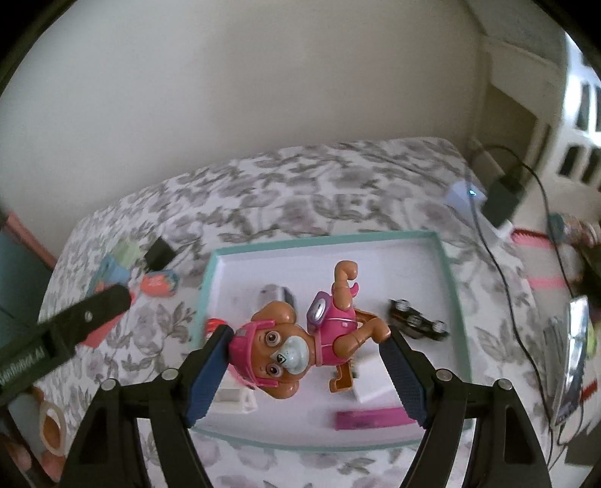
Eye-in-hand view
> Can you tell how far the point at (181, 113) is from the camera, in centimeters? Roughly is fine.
I'd say 44 cm.
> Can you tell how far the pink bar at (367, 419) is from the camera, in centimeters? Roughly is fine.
I'd say 17 cm.
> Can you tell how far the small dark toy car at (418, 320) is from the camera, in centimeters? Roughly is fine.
I'd say 20 cm.
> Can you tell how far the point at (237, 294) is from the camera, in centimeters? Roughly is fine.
I'd say 29 cm.
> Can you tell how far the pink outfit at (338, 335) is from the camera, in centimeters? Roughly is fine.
I'd say 10 cm.
